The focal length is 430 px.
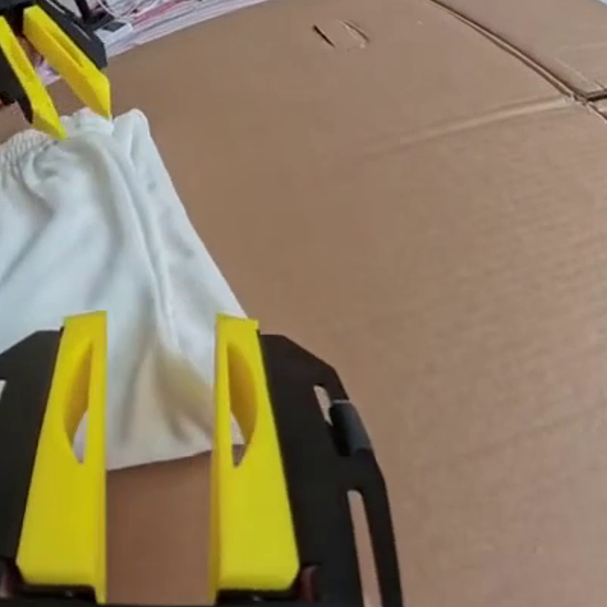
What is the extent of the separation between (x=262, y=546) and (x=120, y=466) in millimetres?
223

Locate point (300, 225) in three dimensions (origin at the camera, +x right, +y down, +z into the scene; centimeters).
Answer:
(-0.1, -6.7, 37.4)

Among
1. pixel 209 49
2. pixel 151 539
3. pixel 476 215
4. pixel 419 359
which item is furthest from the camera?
pixel 209 49

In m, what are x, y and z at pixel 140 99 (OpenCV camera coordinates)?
(-0.232, -0.322, 0.583)

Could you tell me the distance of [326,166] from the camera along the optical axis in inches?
16.45

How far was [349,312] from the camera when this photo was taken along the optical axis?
1.037 feet

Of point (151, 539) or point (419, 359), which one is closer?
point (151, 539)

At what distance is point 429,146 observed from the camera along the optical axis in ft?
1.370

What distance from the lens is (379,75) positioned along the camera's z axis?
0.516 metres

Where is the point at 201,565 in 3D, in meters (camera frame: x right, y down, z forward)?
(-0.052, 0.157, 0.222)

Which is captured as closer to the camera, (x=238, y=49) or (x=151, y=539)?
(x=151, y=539)

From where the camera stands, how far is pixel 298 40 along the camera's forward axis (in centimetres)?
61.7

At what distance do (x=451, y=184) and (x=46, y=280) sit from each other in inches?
14.67

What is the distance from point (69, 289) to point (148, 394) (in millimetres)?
127

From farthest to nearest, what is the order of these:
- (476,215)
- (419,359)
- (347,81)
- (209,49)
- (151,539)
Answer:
(209,49) > (347,81) > (476,215) > (419,359) > (151,539)

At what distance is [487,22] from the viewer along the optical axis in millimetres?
591

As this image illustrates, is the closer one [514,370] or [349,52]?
[514,370]

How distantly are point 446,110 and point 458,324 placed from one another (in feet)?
0.908

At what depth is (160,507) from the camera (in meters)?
0.243

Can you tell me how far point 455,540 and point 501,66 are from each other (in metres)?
0.546

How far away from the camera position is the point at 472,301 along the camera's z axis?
1.014 ft

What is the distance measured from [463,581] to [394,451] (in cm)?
8.7

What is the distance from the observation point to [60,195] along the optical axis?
36.9 centimetres
